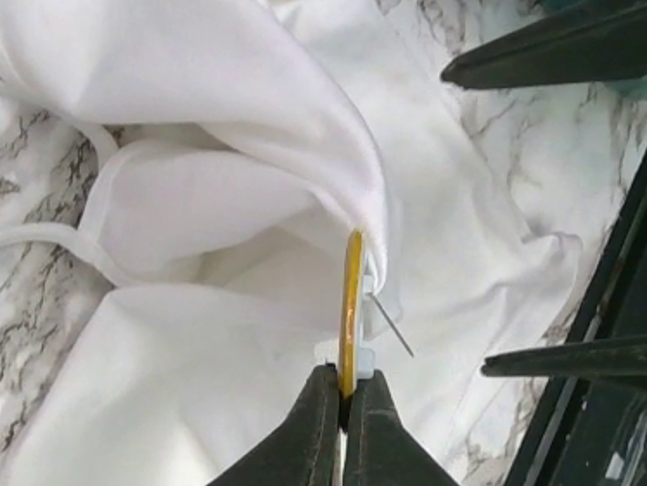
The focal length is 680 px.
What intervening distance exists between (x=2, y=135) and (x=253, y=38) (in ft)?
0.30

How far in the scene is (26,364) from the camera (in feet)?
0.76

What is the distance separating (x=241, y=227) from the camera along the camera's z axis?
0.640ft

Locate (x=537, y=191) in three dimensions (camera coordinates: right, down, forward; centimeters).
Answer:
(11.3, -2.7, 35.1)

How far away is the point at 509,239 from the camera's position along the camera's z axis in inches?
13.36

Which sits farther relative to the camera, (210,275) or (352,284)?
(210,275)

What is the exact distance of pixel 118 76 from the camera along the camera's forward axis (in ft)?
0.69

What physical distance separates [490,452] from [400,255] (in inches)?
4.79

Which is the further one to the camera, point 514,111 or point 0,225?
point 514,111

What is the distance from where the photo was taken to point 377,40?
29.6 centimetres

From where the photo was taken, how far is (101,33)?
8.59 inches

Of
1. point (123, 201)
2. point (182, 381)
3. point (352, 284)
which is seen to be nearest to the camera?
point (352, 284)

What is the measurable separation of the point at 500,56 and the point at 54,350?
172mm

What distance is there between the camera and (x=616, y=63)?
179 mm

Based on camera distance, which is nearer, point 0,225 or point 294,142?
point 294,142

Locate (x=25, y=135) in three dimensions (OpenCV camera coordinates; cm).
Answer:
(-9.6, -3.4, 23.0)

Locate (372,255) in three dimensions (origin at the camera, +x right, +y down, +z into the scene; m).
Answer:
(0.012, 0.003, 0.163)

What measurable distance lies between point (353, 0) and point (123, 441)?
197mm

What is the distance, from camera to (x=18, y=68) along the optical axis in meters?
0.22

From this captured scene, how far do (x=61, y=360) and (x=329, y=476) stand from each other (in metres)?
0.18

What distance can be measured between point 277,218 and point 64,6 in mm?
100

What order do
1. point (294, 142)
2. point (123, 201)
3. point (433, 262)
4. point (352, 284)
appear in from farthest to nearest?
point (433, 262) → point (123, 201) → point (294, 142) → point (352, 284)

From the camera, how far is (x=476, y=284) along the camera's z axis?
0.33 meters
